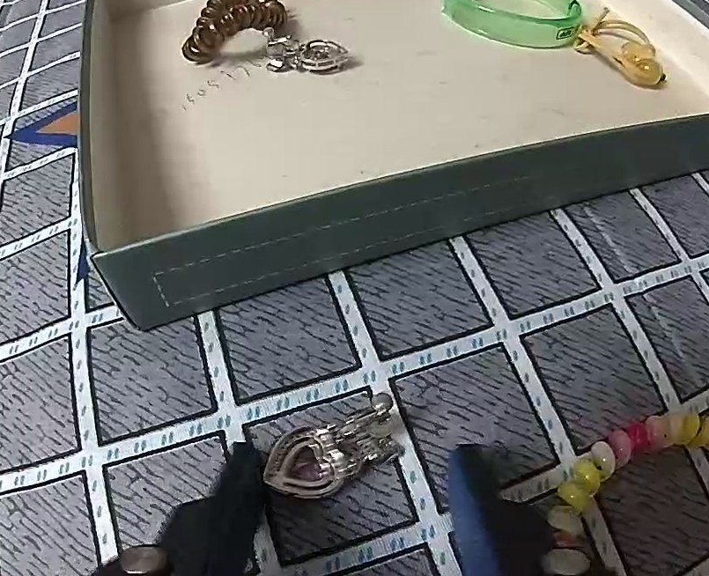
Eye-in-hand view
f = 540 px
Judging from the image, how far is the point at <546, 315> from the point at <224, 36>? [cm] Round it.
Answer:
17cm
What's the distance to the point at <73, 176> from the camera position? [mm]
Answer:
185mm
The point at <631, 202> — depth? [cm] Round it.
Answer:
18cm
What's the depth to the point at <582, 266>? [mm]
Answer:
162mm
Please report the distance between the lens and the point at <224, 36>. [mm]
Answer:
204mm
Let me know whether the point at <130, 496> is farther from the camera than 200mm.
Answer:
No
